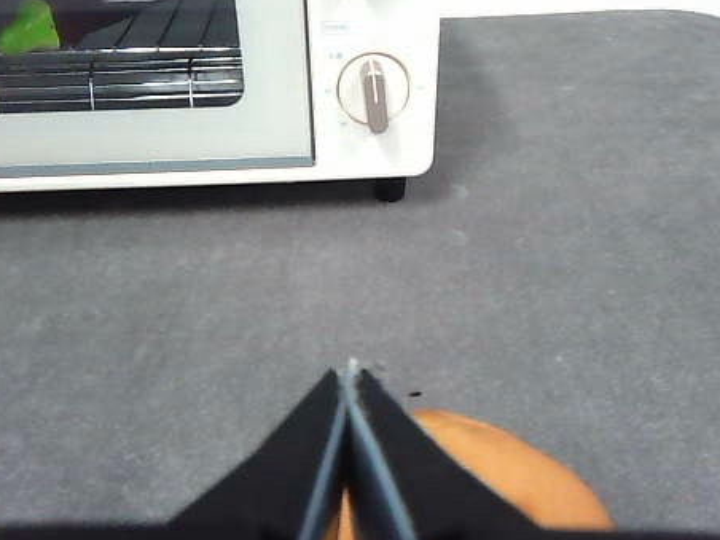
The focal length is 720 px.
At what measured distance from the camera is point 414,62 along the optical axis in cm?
35.9

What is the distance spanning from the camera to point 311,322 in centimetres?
33.6

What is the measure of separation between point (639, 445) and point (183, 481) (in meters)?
0.171

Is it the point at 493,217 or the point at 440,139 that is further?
the point at 440,139

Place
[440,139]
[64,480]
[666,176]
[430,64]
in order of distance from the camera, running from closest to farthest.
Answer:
[64,480] < [430,64] < [666,176] < [440,139]

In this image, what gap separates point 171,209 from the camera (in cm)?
41.8

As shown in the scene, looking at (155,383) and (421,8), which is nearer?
(155,383)

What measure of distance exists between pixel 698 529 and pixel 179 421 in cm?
19.1

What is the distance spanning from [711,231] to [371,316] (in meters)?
0.201

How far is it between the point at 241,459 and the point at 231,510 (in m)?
0.196

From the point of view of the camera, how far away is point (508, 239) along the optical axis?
0.394 m

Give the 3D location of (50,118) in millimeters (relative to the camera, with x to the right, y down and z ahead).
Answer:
(-160, -78, 368)

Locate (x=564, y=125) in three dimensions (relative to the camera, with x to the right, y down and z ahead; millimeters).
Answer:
(147, -105, 517)

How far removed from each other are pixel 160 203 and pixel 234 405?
17.6 centimetres

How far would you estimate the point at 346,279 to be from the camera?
1.191ft

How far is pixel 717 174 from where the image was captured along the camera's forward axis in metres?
0.454

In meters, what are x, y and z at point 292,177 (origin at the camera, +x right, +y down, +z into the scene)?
(-0.037, -0.051, 0.394)

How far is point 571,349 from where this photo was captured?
0.321 metres

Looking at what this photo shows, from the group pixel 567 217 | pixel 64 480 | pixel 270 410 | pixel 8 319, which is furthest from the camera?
pixel 567 217

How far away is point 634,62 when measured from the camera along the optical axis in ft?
2.038

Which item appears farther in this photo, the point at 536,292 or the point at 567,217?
the point at 567,217

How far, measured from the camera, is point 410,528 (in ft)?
0.264

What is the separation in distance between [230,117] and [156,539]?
33.7 cm
